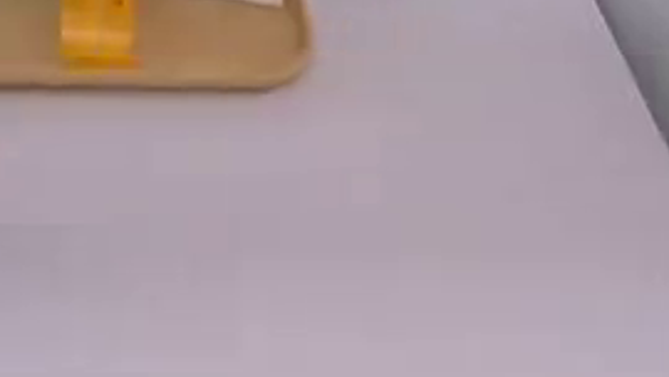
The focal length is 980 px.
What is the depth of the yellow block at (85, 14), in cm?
42.2
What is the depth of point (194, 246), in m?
0.409
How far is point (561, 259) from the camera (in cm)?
45.3
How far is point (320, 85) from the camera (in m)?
0.473
